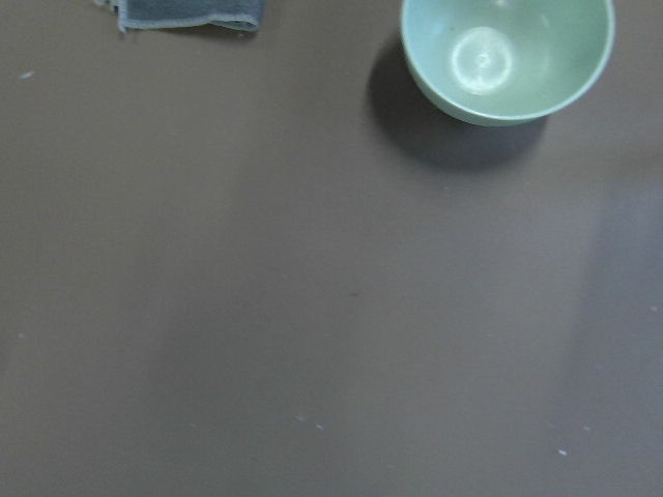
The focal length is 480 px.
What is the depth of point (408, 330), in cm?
33.8
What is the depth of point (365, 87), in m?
0.360
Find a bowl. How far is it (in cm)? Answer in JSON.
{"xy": [507, 57], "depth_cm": 35.7}
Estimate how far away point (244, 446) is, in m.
0.330
